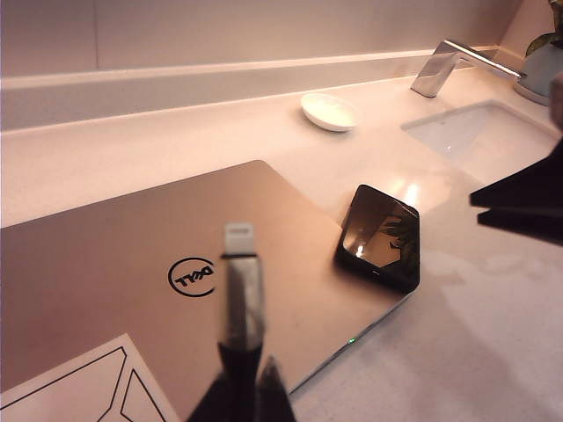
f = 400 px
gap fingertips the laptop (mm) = 243
